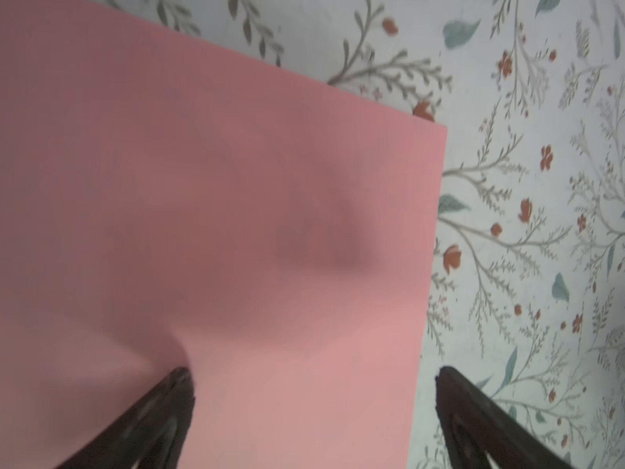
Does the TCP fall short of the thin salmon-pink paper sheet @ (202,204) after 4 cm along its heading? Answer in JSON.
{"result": false}

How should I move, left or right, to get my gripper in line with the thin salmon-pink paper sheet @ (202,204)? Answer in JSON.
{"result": "left"}

